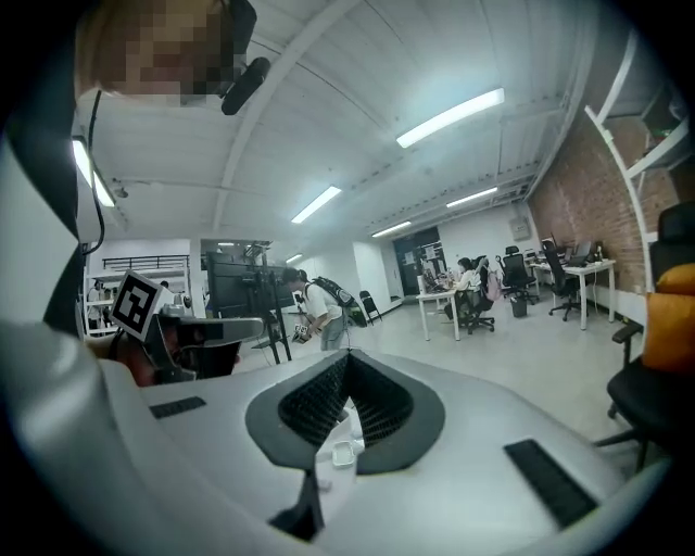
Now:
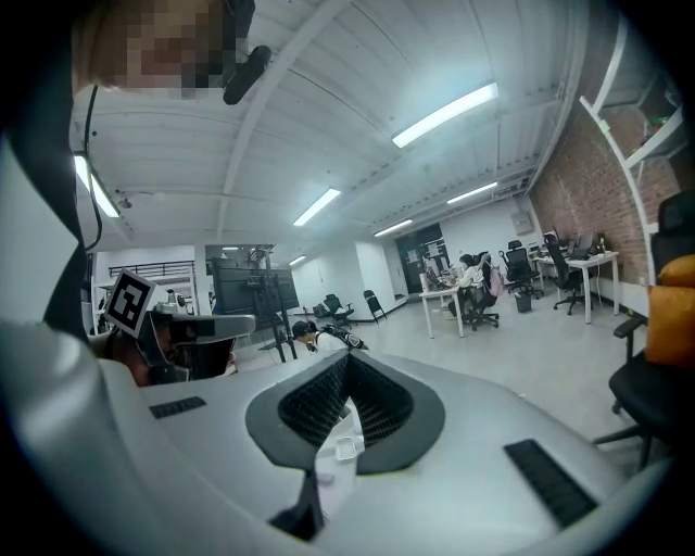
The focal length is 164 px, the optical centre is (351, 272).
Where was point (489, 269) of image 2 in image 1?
[486, 274]
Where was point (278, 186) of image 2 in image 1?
[278, 181]
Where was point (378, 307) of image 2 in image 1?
[373, 308]
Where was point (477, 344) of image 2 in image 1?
[472, 348]
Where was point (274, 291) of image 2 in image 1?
[269, 289]
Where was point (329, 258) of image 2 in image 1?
[326, 258]
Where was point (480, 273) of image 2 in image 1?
[478, 276]
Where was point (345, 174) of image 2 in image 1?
[347, 172]
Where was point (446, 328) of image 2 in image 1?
[442, 331]
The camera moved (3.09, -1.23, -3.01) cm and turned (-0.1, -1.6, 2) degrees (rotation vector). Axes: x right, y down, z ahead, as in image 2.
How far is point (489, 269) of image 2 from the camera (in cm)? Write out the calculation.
Match in image 1: (486, 274)
Lens distortion: too large to triangulate
Estimated depth: about 206.2 cm
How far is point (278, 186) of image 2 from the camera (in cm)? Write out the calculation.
Match in image 1: (278, 181)
Lens distortion: too large to triangulate
Estimated depth: about 229.2 cm
